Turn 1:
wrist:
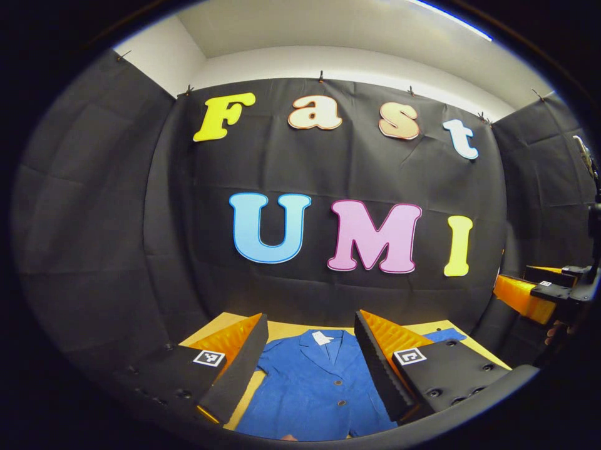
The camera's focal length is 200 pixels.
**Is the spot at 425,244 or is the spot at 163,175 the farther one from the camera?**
The more distant is the spot at 163,175.

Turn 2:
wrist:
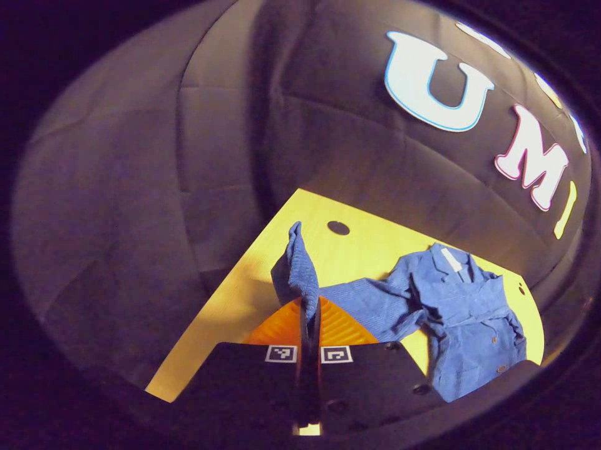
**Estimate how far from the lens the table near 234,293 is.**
I'd estimate 10.5 in.

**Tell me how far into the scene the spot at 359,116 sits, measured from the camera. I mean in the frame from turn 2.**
Looks like 15.7 in.

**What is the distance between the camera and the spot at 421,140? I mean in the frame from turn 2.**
15.2 in or so.

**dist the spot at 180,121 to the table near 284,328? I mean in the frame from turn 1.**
I get 51.8 in.

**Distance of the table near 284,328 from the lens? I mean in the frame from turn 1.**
It's roughly 31.2 in from the lens.

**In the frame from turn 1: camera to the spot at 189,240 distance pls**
It's roughly 34.3 in from the lens.

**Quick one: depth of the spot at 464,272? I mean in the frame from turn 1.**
I'd say 26.6 in.

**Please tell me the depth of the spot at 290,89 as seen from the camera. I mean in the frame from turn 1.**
That's 30.6 in.

